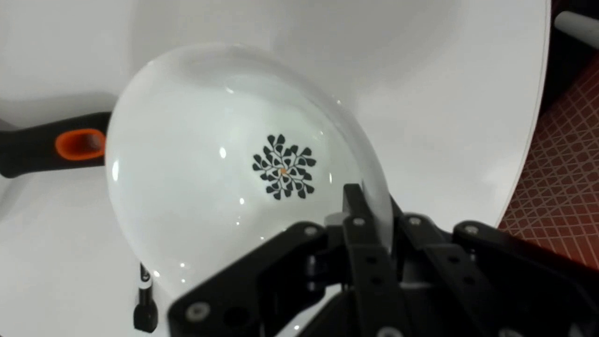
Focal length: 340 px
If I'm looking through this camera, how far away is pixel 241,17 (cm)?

20.2 centimetres

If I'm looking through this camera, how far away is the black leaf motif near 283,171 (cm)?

20.5 centimetres

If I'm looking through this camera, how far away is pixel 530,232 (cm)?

51.5 centimetres

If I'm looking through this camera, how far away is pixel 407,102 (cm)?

21.9 centimetres

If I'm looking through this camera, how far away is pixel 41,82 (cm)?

24.6 centimetres

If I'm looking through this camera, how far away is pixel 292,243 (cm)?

11.2 centimetres

